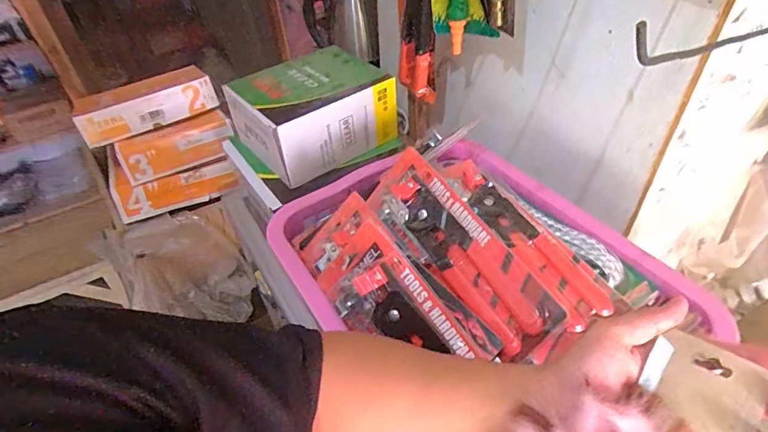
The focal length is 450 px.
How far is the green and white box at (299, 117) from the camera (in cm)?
65.8
